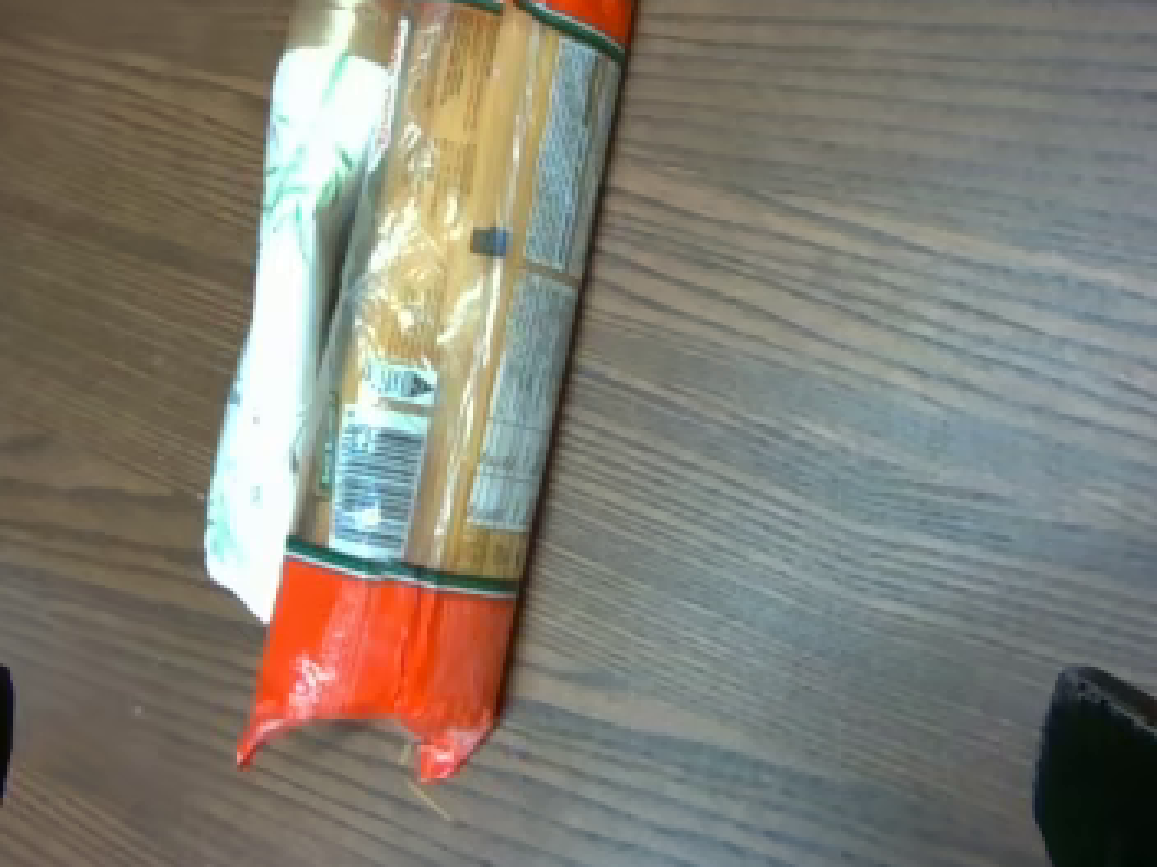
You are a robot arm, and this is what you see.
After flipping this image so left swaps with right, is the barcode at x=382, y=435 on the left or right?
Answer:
right
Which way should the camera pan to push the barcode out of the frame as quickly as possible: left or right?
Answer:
right
